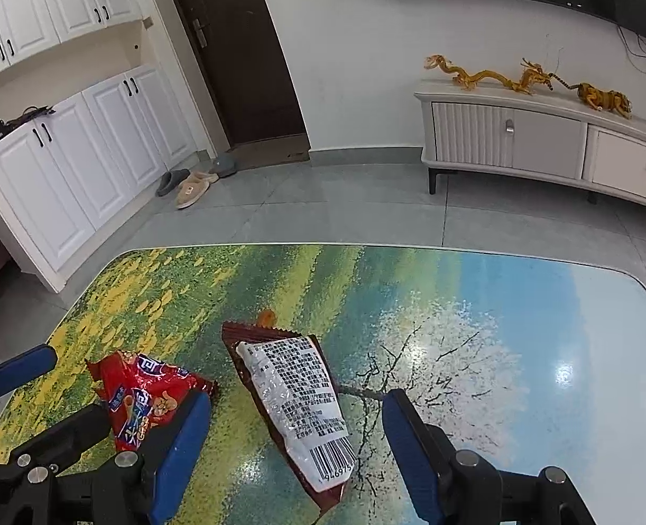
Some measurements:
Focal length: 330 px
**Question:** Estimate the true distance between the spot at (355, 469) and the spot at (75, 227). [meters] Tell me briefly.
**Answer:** The spot at (355, 469) and the spot at (75, 227) are 1.97 m apart.

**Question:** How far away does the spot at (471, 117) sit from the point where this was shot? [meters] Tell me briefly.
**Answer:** Along the camera's viewing axis, the spot at (471, 117) is 0.95 m out.

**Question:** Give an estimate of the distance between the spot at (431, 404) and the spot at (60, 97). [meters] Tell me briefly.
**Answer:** The distance from the spot at (431, 404) to the spot at (60, 97) is 2.42 m.

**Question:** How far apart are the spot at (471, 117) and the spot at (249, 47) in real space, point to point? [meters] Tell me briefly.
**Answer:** Measured point to point, the spot at (471, 117) and the spot at (249, 47) are 1.67 m apart.

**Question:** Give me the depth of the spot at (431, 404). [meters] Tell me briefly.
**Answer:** The spot at (431, 404) has a depth from the camera of 0.15 m.

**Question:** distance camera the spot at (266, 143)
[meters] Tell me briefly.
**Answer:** Measured from the camera, the spot at (266, 143) is 2.25 m away.

